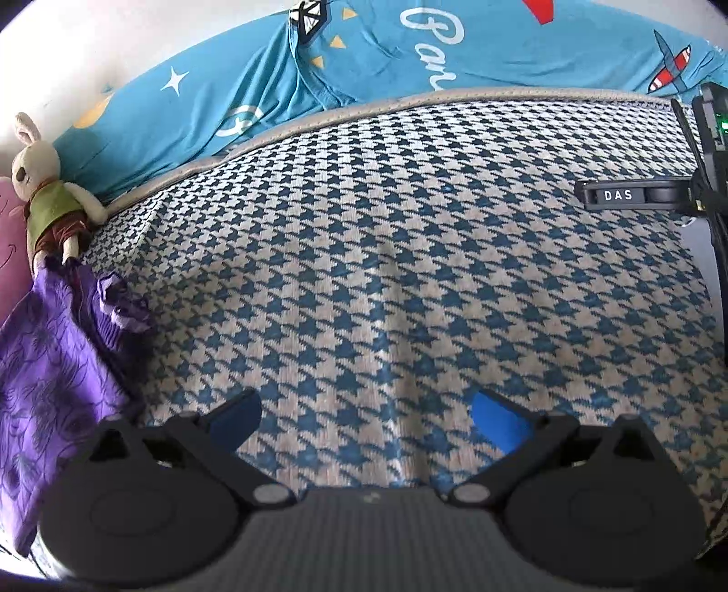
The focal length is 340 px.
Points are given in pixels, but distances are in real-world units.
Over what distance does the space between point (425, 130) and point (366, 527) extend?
368 mm

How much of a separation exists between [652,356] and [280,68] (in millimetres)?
513

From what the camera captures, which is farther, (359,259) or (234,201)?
(234,201)

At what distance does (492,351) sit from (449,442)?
0.061 metres

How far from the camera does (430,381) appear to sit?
0.192 meters

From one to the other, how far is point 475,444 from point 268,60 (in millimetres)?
486

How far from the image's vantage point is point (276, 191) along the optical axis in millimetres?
314

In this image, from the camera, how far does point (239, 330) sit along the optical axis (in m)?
0.235

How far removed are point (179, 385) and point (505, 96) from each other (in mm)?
472

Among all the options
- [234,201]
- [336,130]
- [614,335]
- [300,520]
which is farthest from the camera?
[336,130]

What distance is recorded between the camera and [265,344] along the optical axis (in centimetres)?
22.5

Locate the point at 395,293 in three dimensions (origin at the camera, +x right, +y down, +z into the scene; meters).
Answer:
(0.014, -0.011, 0.227)

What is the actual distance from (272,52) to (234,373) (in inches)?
16.21

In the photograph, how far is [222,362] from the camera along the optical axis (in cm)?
22.3

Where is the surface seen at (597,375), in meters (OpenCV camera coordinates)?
(0.135, 0.039, 0.171)

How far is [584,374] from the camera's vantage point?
174mm

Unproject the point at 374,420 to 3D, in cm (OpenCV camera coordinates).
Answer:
(0.0, 6.3, 18.6)

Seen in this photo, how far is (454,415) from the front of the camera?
17.9cm

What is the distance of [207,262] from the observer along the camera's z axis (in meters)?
0.281

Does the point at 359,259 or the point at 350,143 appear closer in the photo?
the point at 359,259

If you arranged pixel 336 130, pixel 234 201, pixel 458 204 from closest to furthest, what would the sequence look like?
pixel 458 204
pixel 234 201
pixel 336 130

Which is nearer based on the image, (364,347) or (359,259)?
(364,347)

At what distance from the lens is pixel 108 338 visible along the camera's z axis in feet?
0.677
